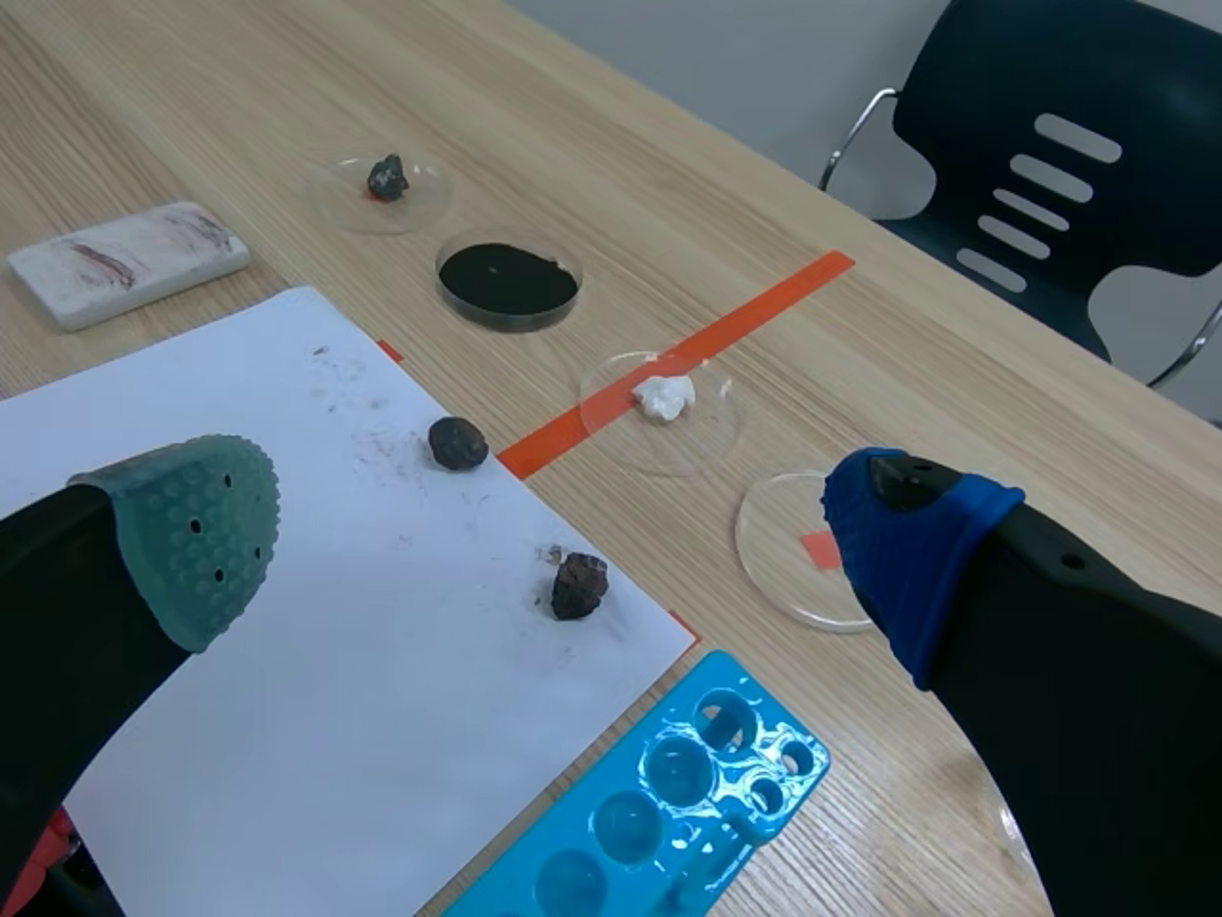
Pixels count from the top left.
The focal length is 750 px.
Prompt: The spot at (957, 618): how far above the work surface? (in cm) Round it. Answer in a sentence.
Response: It's 22 centimetres up.

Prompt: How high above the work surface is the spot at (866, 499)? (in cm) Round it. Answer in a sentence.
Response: Its height is 22 centimetres.

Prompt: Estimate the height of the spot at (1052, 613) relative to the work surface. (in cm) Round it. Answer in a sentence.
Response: Its height is 24 centimetres.

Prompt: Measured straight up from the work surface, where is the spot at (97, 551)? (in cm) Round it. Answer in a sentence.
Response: Its height is 22 centimetres.

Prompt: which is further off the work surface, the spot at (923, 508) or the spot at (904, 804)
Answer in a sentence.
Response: It's the spot at (923, 508).

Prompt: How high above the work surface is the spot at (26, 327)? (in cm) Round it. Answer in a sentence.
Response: It's 0 centimetres up.

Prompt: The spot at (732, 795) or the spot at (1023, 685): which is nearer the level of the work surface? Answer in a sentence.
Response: It's the spot at (732, 795).

